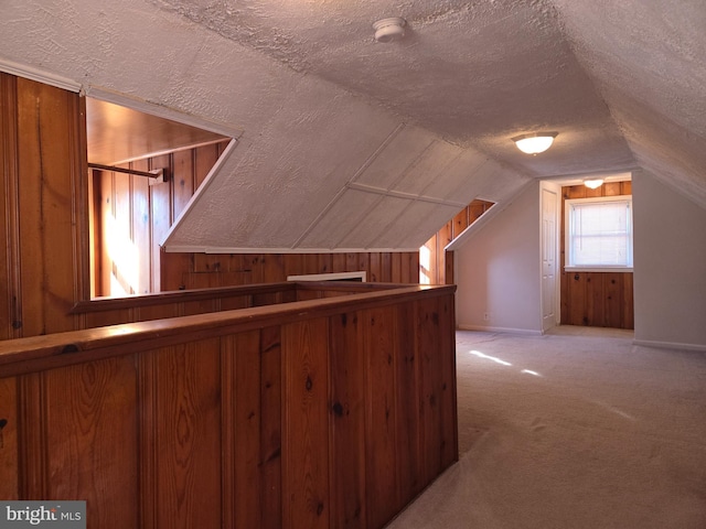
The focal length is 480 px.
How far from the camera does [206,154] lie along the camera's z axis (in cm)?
325

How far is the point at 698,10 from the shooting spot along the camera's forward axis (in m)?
1.24

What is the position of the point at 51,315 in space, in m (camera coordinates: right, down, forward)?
(-1.33, 0.23, 2.12)

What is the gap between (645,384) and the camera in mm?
4090

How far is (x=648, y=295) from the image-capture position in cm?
560

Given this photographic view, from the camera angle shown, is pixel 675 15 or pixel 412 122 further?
pixel 412 122

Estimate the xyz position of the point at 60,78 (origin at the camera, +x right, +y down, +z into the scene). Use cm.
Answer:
(-121, -77, 199)

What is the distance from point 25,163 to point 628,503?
3.04 metres

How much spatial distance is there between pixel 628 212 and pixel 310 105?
6.04 metres

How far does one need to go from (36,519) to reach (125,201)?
3.25m

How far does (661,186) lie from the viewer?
549 centimetres

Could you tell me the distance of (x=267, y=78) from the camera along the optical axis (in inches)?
98.6

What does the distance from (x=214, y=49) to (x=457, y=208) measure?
13.2ft

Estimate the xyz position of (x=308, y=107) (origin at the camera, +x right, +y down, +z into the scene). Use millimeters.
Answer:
(-263, -926, 2826)

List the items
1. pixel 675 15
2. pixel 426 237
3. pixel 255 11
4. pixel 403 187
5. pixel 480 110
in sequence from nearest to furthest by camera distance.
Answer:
pixel 675 15, pixel 255 11, pixel 480 110, pixel 403 187, pixel 426 237

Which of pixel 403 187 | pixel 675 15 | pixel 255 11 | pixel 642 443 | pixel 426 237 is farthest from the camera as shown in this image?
pixel 426 237

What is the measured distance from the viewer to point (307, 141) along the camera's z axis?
305cm

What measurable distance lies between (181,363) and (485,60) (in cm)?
218

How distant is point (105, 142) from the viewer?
3.37 m

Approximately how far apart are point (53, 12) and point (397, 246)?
4.21 metres

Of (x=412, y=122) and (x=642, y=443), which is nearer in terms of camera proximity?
(x=642, y=443)

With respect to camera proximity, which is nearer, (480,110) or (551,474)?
(551,474)

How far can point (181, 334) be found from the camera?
4.08 feet
